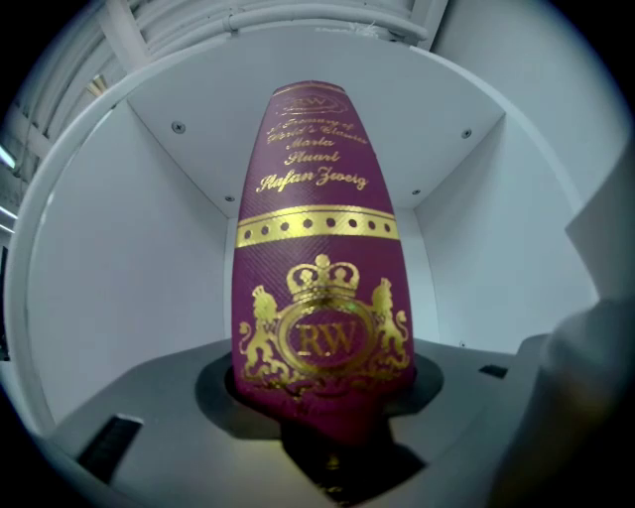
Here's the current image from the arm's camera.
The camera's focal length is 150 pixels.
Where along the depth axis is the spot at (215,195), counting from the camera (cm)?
19 cm
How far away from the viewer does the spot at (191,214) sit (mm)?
154 mm
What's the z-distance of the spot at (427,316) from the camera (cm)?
23 cm
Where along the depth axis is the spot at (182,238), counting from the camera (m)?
0.14 m
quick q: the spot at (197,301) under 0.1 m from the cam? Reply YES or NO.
NO
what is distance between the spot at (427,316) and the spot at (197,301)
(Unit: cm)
37 cm
